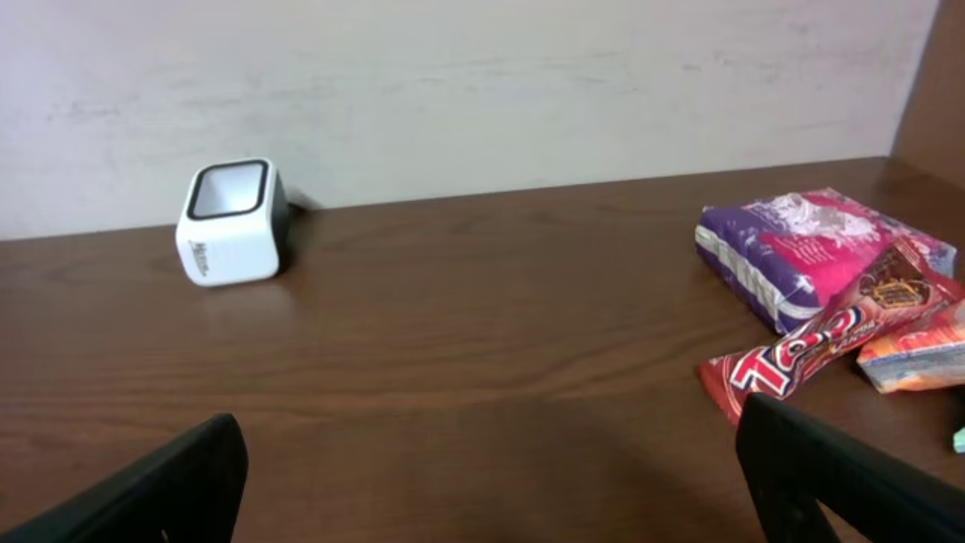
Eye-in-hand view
[request] how far left-right is the packet seen at (899,288) relative to the hand
Roughly is fine. Say it as you would aloud.
[reply] right: twenty-six centimetres
[request] Advance the TCP 13 centimetres along its approach direction: would it remain short of the packet seen at (899,288)? Answer yes or no.
[reply] yes
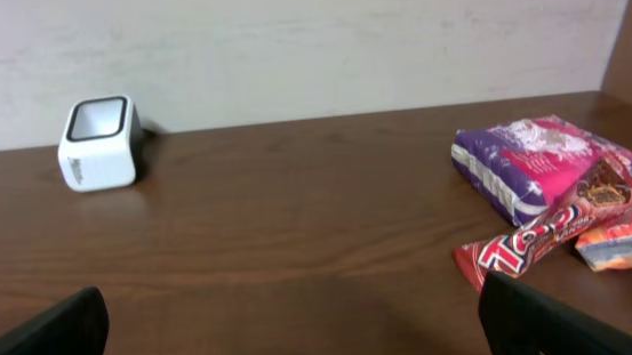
[request] how far left-right is the packet seen at (605,194) relative to the hand
Roughly is fine. Say it as you would aloud.
[reply] right: twenty-six centimetres
[request] Advance the TCP 9 centimetres along its approach direction: would it remain short of the packet seen at (605,194)? Answer yes or no.
[reply] yes
